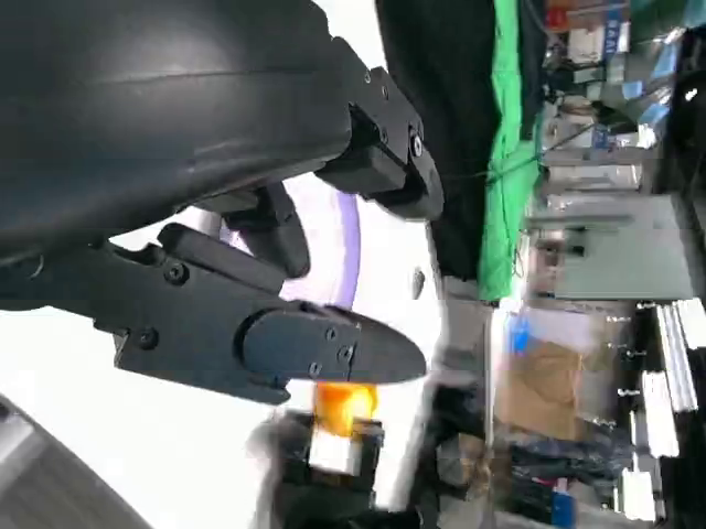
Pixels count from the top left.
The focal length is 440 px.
Question: How far from the camera would you say the spot at pixel (x=444, y=138) is (centimetres)?
Answer: about 85.9 cm

Question: How far from the camera would you say the spot at pixel (x=504, y=295) is (centimetres)?
Answer: about 100.8 cm

Question: How far from the camera would you say the spot at pixel (x=571, y=96) is (centimetres)?
Answer: about 118.6 cm

Question: How far from the camera would you say the spot at pixel (x=586, y=287) is (centimetres)?
Answer: about 128.1 cm

